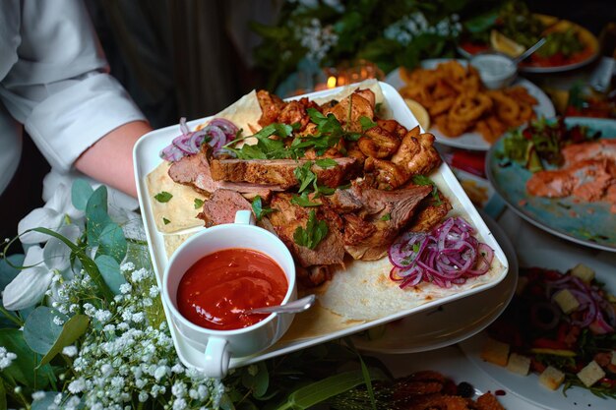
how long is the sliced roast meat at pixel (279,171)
approximately 5.5 inches

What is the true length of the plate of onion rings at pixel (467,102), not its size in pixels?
approximately 10.9 inches

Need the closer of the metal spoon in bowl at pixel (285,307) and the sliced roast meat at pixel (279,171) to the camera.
the metal spoon in bowl

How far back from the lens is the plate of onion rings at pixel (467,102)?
approximately 52.1 inches

